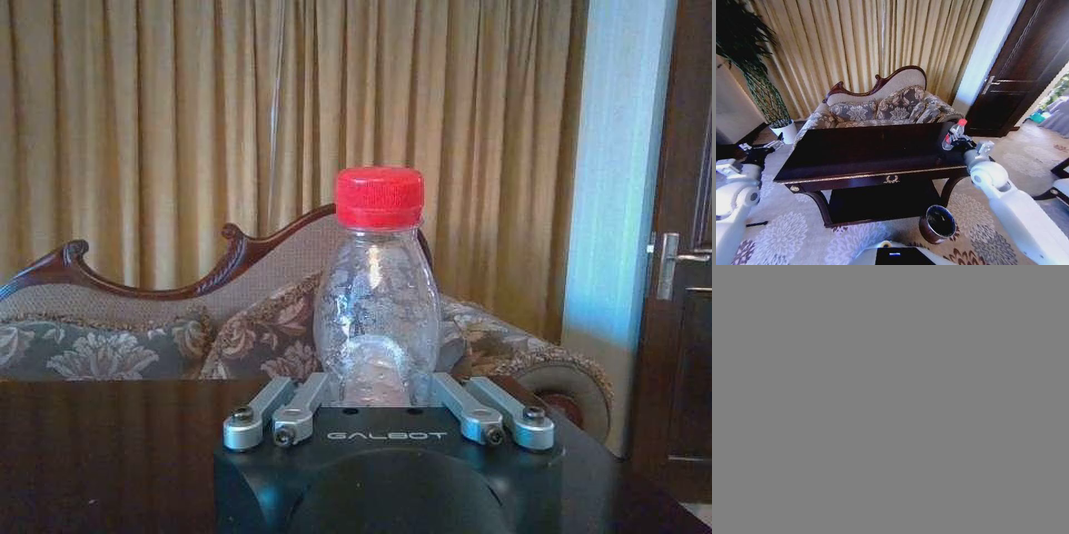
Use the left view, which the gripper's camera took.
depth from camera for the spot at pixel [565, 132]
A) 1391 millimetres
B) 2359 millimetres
B)
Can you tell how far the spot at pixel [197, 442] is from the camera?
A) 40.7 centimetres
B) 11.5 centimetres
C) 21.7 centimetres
A)
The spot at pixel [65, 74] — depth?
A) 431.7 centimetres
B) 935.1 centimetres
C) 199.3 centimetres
C)
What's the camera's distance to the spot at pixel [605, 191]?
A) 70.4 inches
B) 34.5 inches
A)
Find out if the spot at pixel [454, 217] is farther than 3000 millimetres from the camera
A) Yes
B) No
B)
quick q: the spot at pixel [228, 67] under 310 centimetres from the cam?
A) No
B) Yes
B)
